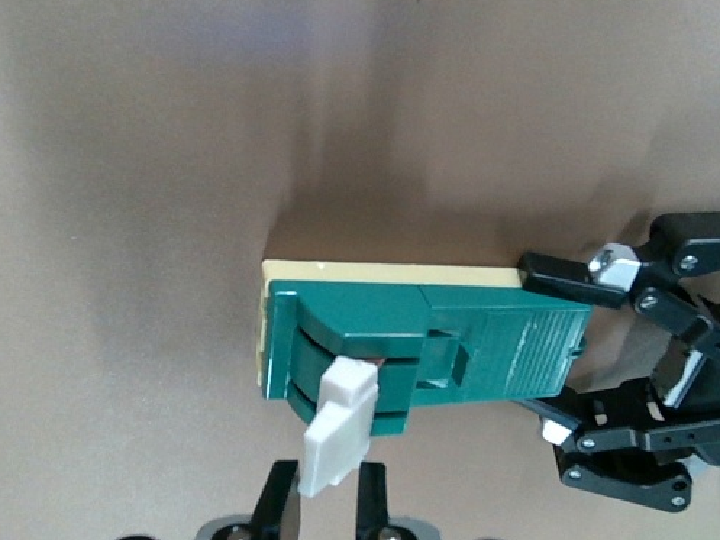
### Depth to point column 707, row 490, please.
32.8 centimetres

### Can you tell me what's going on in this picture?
A black robotic gripper on the right holds a teal and cream plastic device with a white lever, while another gripper's fingers reach in from the bottom edge against a plain brownish-grey surface.

### Which one is farther, camera-wise: point column 345, row 406 or point column 467, row 197?
point column 467, row 197

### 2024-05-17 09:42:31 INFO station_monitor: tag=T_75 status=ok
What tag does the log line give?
The log line gives the tag as T_75.

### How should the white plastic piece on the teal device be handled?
Move it gently while the teal body is held steady, and don't force it if it resists.

### Depth reading at point column 622, row 181?
21.5 centimetres

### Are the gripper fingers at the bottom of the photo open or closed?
Open

### The white lever at column 338, row 429 or point column 342, row 196: which one is farther away from the camera?
point column 342, row 196

